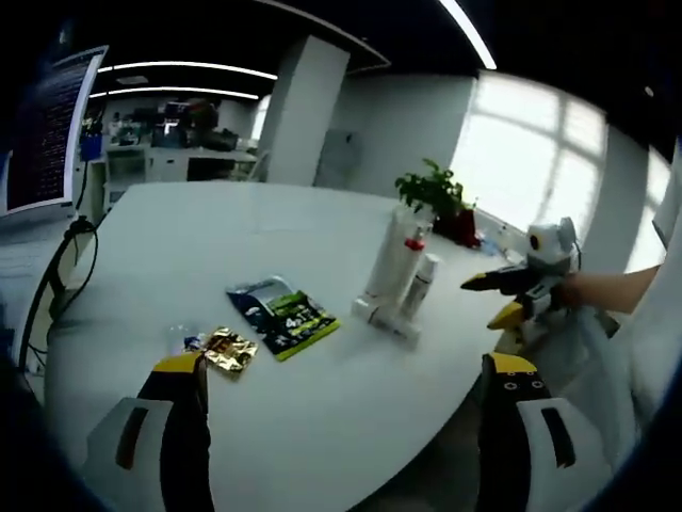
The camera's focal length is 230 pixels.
Camera distance of the white tube at 390,261? Roughly is fine.

35 centimeters

At what distance from the camera does the potted plant at 432,192 appear? Roughly is fine.

101 centimeters

Say whether the small bottle at 422,287 sits closer to the lens than point 392,126 does. Reply YES or NO.

YES

What's the distance between the small bottle at 422,287 and the white tube at 390,261? Roughly is fine.

8 centimeters

